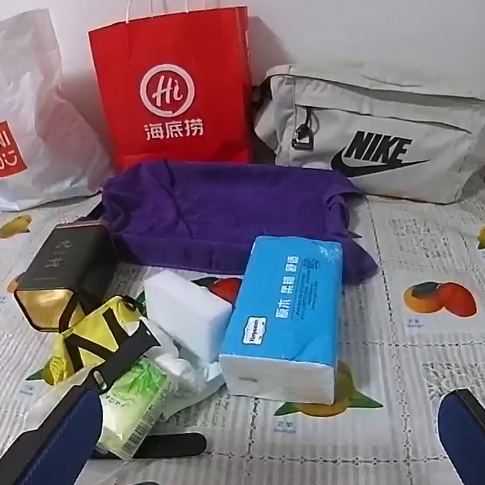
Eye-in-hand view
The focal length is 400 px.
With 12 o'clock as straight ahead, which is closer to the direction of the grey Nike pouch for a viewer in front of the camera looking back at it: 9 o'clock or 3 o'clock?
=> 9 o'clock
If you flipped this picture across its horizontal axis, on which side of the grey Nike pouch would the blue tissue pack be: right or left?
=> left
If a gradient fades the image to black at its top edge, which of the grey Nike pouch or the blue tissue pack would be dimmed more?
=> the grey Nike pouch
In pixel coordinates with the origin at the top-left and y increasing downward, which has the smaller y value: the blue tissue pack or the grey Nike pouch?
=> the grey Nike pouch
